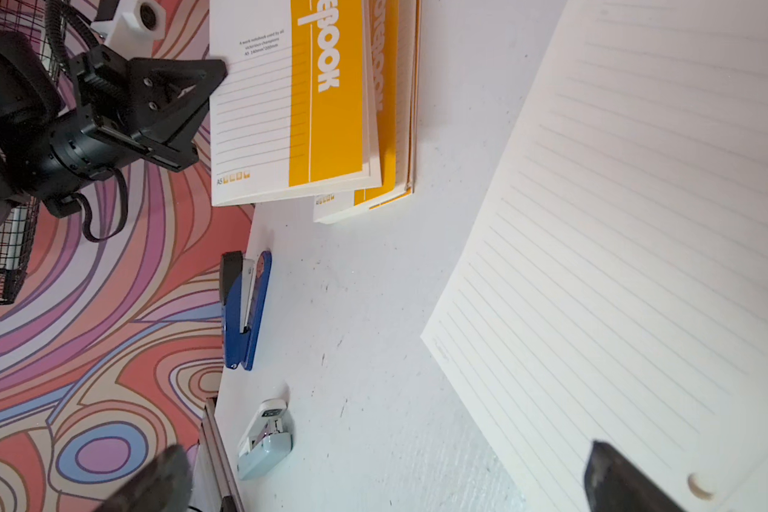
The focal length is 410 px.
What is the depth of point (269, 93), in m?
0.33
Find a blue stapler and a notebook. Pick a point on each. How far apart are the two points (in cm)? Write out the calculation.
Blue stapler: at (241, 274), depth ~ 53.7 cm
Notebook: at (294, 125), depth ~ 31.5 cm
Difference in the image plane ~ 17.7 cm
Depth difference = 53.7 - 31.5 = 22.2 cm
Straight-line distance = sqrt(difference in the image plane**2 + depth difference**2) = sqrt(17.7**2 + 22.2**2) = 28.4 cm
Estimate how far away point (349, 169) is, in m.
0.30
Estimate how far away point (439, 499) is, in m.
0.24
